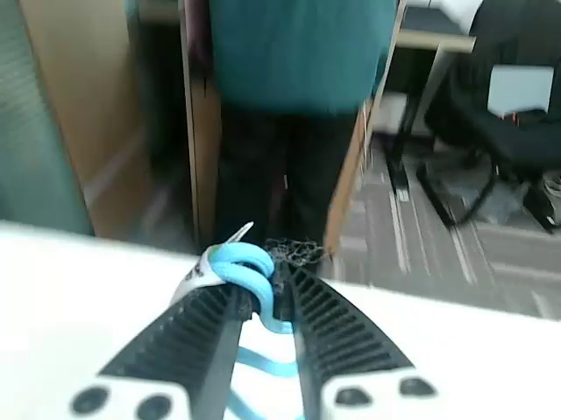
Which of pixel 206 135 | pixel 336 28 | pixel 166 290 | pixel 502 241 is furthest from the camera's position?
pixel 502 241

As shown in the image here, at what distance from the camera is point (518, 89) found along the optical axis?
1.591 metres

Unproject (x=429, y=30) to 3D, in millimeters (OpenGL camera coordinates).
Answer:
(478, 621, -1366)

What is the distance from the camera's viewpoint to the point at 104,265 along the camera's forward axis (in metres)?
0.417

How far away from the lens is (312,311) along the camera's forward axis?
10.6cm

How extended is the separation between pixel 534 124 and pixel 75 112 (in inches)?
66.29

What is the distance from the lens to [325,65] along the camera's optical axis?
30.48 inches

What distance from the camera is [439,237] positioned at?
1.632 m

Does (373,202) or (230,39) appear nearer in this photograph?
(230,39)

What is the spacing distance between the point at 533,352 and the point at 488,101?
1.503 metres

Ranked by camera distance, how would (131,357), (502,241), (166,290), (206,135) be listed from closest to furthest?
1. (131,357)
2. (166,290)
3. (206,135)
4. (502,241)

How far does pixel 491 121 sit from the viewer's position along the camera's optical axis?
1.592 m

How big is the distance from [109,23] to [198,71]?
0.422 meters

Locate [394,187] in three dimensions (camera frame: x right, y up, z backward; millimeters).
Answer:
(495, 107, -1865)

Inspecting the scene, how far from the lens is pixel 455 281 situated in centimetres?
145.4

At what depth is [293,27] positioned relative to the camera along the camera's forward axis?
727 millimetres

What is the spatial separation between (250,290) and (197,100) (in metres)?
1.055

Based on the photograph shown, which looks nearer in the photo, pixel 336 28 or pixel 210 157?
pixel 336 28

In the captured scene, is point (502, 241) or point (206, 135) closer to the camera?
point (206, 135)

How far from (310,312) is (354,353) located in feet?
0.064

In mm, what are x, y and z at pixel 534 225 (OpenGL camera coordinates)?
(1085, -67, -1763)

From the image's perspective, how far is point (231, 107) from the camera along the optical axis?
880mm

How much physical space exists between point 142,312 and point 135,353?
12.52 inches
